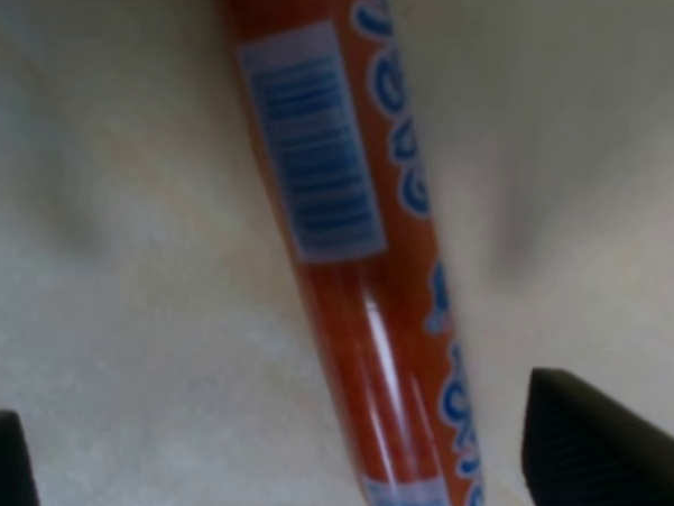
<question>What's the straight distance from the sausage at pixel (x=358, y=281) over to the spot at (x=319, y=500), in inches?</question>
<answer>roughly 3 in</answer>
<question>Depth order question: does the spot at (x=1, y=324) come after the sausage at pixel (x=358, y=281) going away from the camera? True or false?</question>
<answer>true</answer>
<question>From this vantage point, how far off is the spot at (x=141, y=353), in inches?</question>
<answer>Roughly 6 in from the viewpoint.</answer>
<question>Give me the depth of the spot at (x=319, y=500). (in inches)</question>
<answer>7 in, roughly.</answer>
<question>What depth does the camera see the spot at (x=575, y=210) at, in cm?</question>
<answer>The spot at (x=575, y=210) sits about 14 cm away.</answer>
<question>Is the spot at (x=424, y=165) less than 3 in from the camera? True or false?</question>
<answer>false</answer>
